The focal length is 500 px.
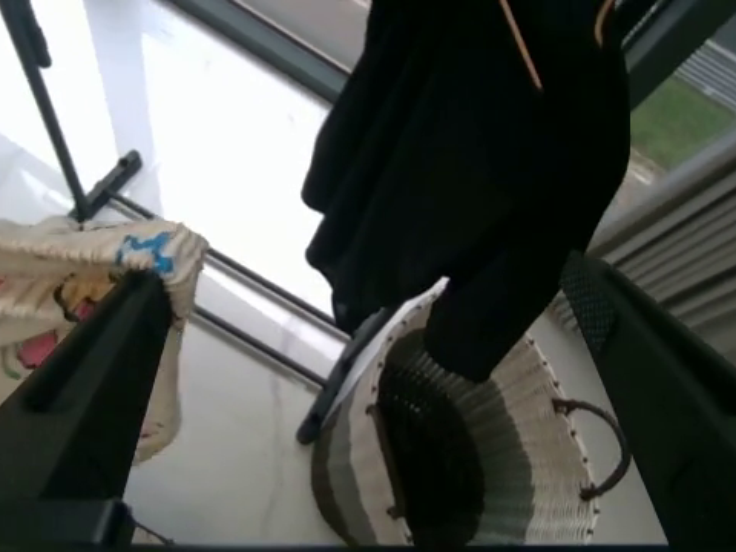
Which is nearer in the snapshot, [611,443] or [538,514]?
[538,514]

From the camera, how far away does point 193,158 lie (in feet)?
3.983

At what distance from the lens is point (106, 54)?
126.8 cm

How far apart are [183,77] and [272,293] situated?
66.3 centimetres

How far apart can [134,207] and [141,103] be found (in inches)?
12.22

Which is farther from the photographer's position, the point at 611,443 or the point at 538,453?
the point at 611,443

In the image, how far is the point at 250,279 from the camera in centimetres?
116.4

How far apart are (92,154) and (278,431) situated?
2.599 feet

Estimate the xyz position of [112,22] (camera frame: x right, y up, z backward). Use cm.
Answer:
(-71.5, 71.1, -131.9)

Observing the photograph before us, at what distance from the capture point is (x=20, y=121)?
3.650 feet

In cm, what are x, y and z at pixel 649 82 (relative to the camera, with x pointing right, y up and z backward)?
(58.4, 40.4, -105.9)

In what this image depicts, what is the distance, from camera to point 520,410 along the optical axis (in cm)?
86.6

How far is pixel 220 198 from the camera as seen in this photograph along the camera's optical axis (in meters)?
1.188

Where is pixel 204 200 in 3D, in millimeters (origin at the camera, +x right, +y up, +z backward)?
(-397, 184, -1173)

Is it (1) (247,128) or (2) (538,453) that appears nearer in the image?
(2) (538,453)

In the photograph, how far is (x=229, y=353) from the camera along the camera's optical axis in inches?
42.82

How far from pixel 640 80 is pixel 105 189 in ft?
3.961

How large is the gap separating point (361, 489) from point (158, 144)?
3.116 feet

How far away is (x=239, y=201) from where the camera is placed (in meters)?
1.200

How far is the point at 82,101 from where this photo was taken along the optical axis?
1184mm

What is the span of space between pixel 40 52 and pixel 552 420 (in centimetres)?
102.9
